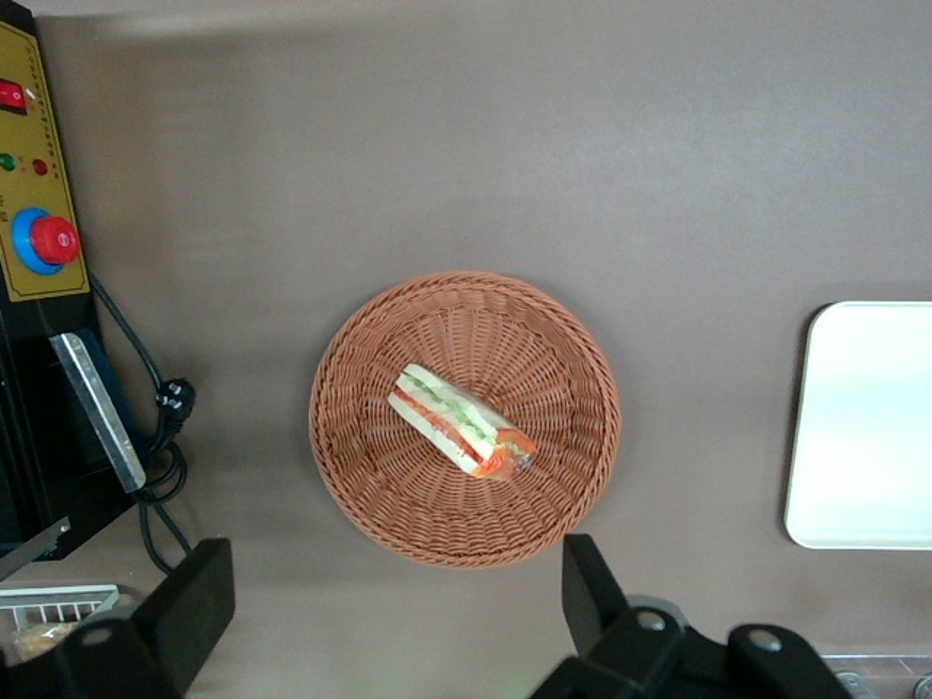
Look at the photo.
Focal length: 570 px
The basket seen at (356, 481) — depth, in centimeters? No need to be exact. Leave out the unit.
57
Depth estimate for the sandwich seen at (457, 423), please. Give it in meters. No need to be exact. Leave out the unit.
0.49
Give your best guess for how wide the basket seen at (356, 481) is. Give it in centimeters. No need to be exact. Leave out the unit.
30
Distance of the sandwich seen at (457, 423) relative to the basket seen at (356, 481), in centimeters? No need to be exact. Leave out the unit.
15
